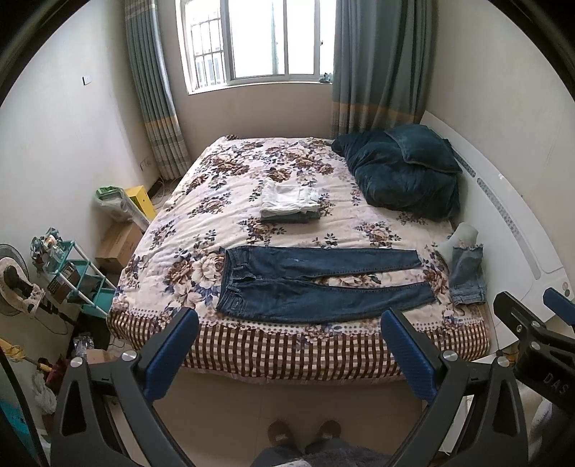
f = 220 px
How much distance separates the camera from the bed seen at [251, 345]?
0.67m

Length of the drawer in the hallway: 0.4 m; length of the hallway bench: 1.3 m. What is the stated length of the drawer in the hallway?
0.4 m

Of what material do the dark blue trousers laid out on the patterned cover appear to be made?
The trousers appear to be made of denim.

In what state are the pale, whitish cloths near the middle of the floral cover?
The pale cloths are folded and stacked in a pile.

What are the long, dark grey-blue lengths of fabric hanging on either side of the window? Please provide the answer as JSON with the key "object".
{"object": "curtains"}

